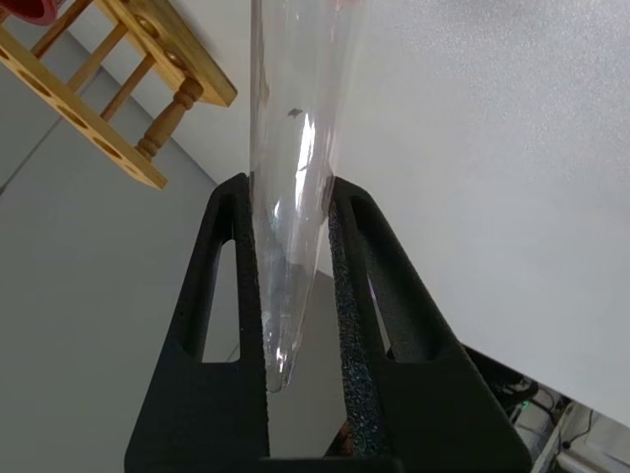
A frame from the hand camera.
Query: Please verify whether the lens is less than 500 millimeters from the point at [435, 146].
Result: Yes.
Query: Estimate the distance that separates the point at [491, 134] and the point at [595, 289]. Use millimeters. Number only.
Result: 130
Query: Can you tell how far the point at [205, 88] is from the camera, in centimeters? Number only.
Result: 35.8
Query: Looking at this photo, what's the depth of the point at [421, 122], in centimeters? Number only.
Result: 26.9
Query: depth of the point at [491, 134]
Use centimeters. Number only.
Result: 24.6
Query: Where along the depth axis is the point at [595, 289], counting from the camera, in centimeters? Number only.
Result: 32.1
